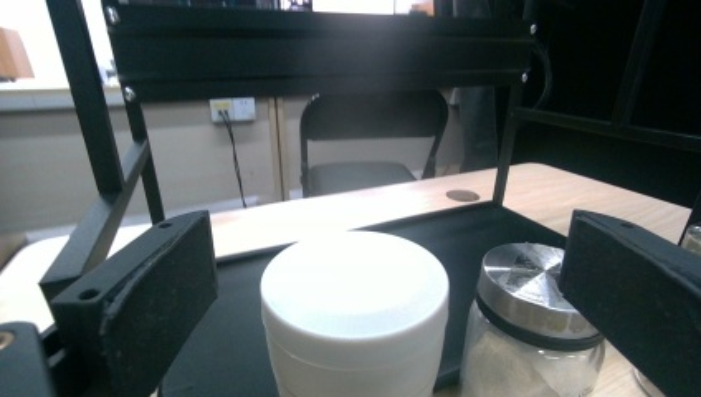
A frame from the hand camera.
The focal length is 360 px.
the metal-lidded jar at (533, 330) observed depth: 17.1 cm.
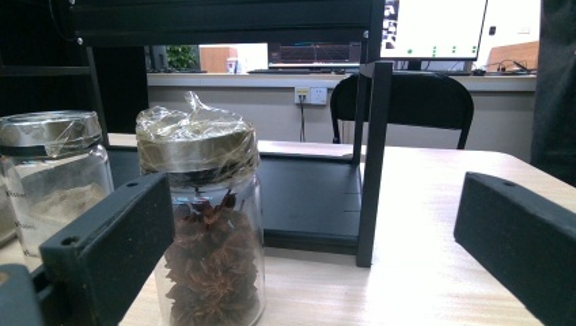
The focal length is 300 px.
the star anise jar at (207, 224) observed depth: 15.2 cm.
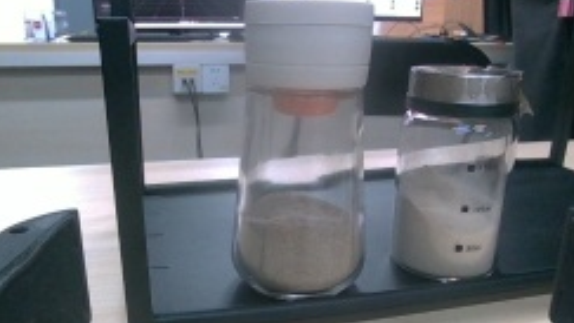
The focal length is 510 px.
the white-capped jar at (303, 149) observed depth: 25.7 cm.
